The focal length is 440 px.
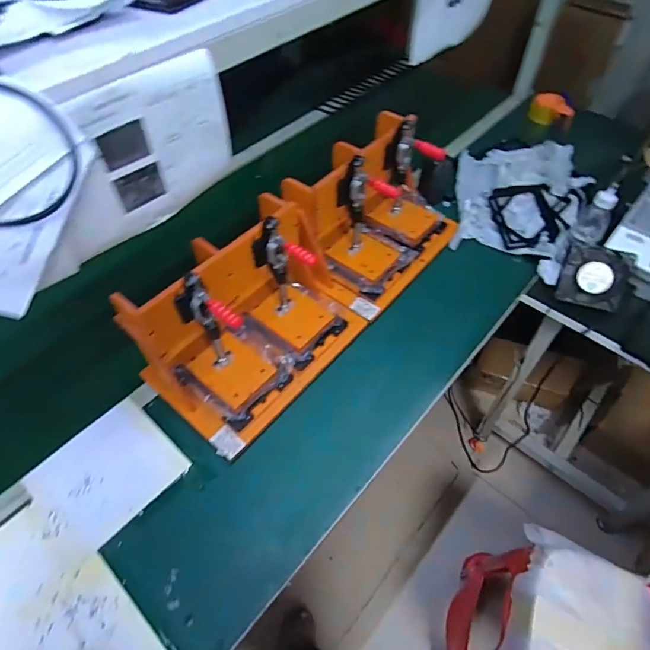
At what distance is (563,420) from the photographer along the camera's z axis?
1.52 metres

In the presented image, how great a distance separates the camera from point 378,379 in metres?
0.88

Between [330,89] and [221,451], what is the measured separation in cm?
152.2

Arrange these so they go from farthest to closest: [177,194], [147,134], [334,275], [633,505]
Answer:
[633,505] → [334,275] → [177,194] → [147,134]

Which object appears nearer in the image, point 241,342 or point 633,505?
point 241,342

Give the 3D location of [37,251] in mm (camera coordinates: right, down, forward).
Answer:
(-323, -83, 496)

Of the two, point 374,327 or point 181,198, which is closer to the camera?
point 181,198

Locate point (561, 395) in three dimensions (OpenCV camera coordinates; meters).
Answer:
(0.816, 0.244, 1.519)

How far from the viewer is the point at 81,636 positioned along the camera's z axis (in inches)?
24.24

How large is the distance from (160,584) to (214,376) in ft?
1.07

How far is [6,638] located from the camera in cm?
61.7

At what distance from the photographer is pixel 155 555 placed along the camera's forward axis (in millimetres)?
676

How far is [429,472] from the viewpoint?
145.3 cm

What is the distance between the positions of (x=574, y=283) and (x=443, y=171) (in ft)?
1.34

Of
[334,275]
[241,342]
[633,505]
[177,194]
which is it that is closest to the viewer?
[177,194]

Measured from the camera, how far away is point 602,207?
875 millimetres

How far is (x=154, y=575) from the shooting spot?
2.165 ft

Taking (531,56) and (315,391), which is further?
(531,56)

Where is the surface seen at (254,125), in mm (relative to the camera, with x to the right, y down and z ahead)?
(-278, -789, 1745)

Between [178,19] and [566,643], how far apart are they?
117.9 cm

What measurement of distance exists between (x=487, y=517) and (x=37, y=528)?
127.9cm

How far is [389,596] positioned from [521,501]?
54.3 cm

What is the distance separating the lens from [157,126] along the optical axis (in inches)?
23.09
